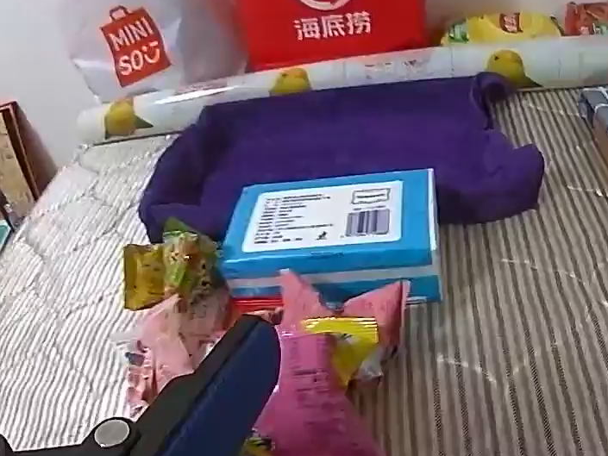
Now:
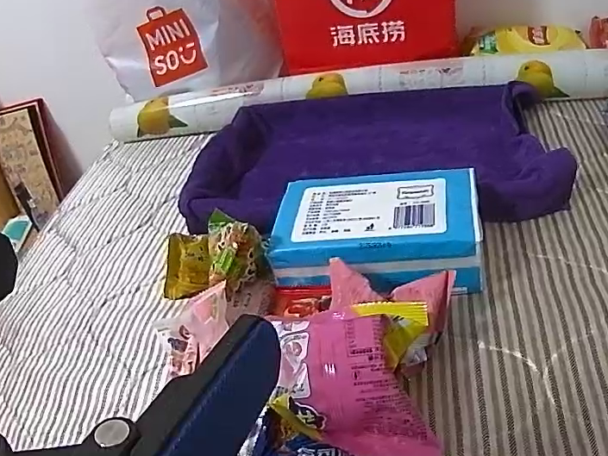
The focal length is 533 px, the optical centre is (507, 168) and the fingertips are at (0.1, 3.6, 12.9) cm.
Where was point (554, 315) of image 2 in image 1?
[518, 325]
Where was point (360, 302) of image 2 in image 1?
[309, 317]
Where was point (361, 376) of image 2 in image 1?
[306, 398]
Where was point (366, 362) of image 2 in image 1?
[311, 384]
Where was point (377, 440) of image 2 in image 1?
out of view
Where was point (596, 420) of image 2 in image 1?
[559, 438]
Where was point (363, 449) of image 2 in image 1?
out of view
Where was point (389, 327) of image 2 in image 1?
[336, 345]
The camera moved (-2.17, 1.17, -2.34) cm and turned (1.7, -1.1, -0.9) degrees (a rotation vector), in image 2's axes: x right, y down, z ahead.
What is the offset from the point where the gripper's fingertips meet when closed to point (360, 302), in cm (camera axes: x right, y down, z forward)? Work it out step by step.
Same point in image 1: (309, 317)
Lens distortion: too large to triangulate
Estimated depth ≈ 31.5 cm
Right of the camera ≈ -9.1 cm
Down from the camera ≈ 8.3 cm
Offset = (right, down, depth) - fingertips = (-9.1, 8.3, 31.5) - (0.1, 3.6, 12.9) = (-9.2, 4.7, 18.6) cm
Between the fingers? no
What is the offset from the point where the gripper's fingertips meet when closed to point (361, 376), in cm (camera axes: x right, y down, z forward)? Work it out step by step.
Same point in image 1: (306, 398)
Lens distortion: too large to triangulate
Estimated depth ≈ 26.4 cm
Right of the camera ≈ -7.8 cm
Down from the camera ≈ 11.2 cm
Offset = (right, down, depth) - fingertips = (-7.8, 11.2, 26.4) - (0.1, 3.6, 12.9) = (-7.9, 7.6, 13.5) cm
Between the fingers? no
